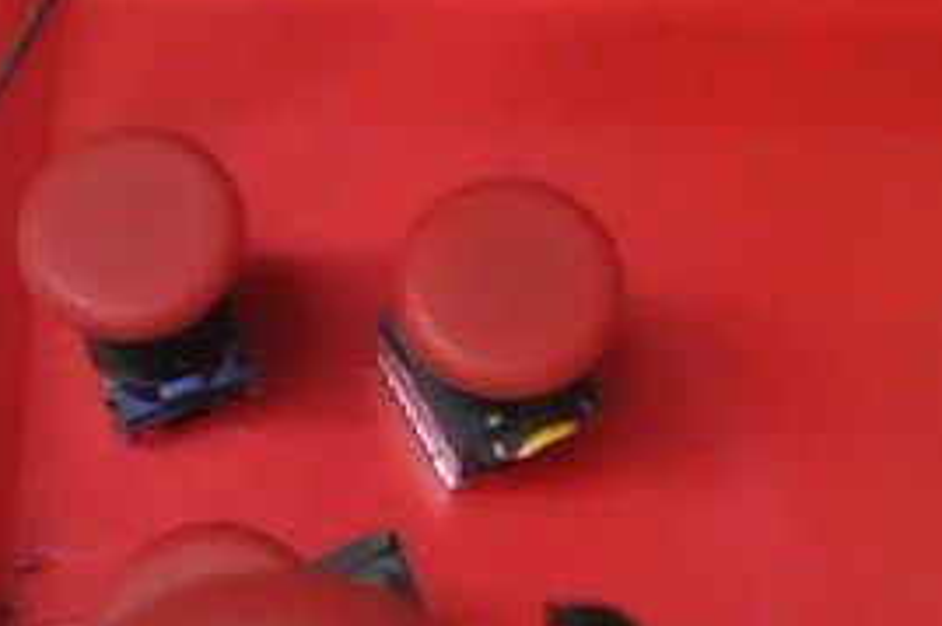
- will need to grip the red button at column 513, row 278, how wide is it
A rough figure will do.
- That'd be about 4 cm.
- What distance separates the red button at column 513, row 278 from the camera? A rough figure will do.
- Around 28 cm.
